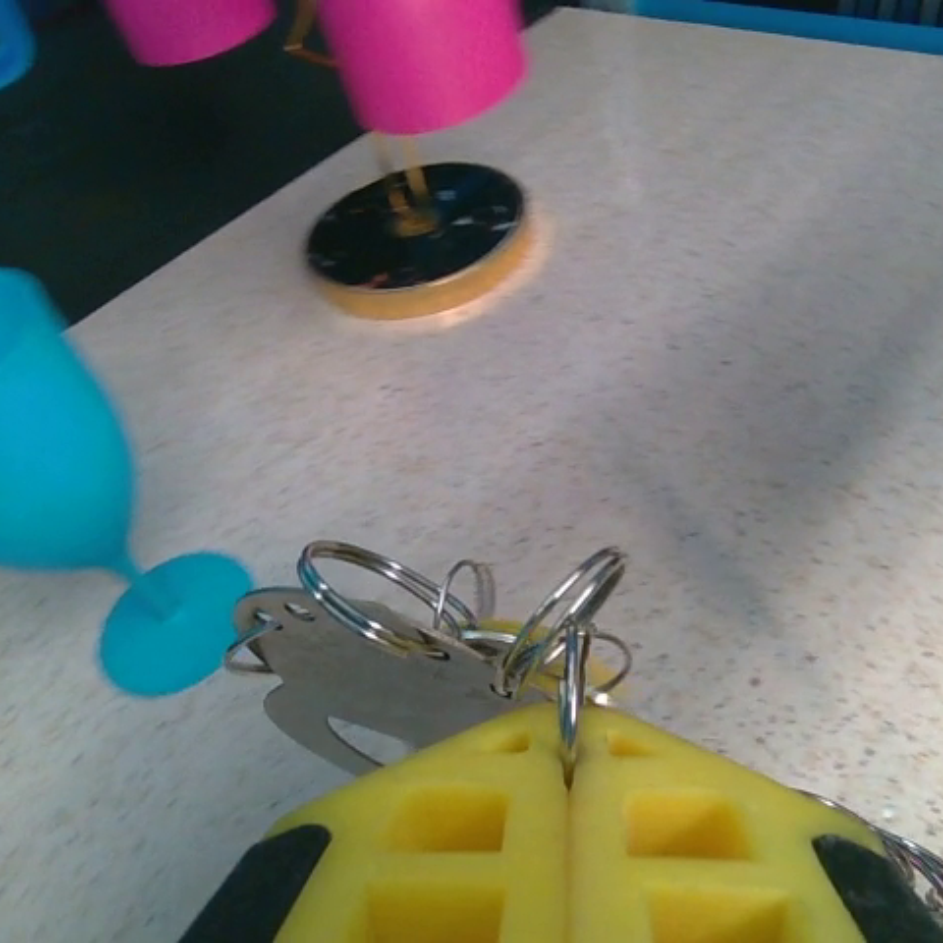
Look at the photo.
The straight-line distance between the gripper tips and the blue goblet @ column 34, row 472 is 22.2 centimetres.
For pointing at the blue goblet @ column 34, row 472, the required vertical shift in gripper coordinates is down.
